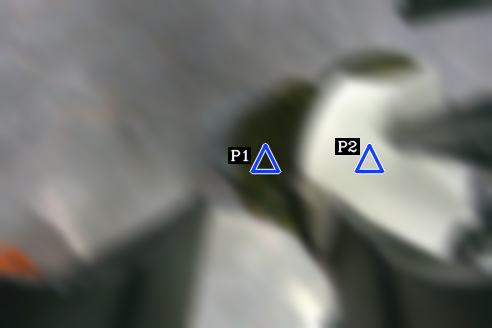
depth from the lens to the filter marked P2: 0.163 meters.
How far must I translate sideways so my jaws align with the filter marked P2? That's 0.051 meters to the right.
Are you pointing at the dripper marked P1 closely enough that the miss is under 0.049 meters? Yes
